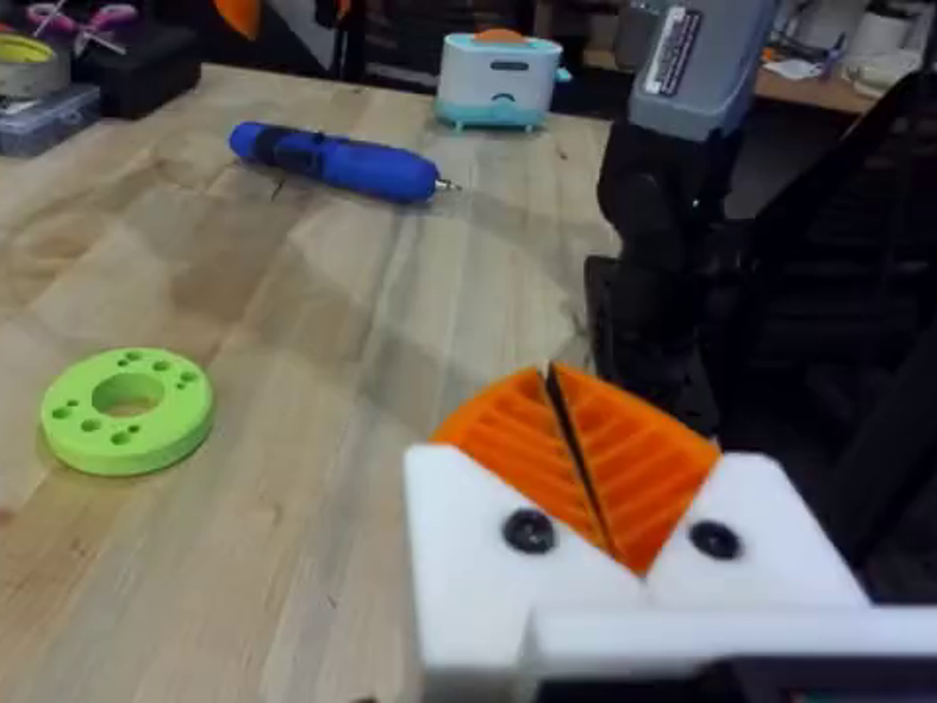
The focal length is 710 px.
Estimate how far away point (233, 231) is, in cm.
58.0
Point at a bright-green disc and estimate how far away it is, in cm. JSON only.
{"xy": [127, 403], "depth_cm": 40.3}
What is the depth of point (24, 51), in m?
0.719
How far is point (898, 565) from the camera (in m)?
1.301
